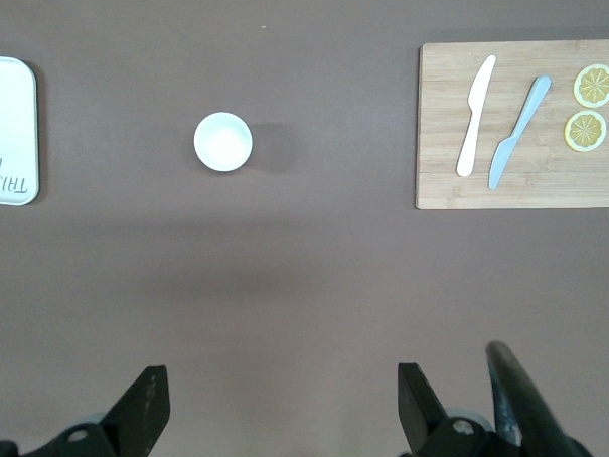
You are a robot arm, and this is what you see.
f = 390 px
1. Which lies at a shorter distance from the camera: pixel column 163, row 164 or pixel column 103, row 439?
pixel column 103, row 439
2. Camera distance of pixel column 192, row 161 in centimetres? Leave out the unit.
60.0
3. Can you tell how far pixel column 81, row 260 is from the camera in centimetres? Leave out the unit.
63.1
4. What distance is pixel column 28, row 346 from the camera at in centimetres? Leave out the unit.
65.8
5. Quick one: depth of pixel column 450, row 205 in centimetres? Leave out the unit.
58.5
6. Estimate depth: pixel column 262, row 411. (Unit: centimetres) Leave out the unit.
66.2
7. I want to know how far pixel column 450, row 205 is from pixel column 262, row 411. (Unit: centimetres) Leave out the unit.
45.9
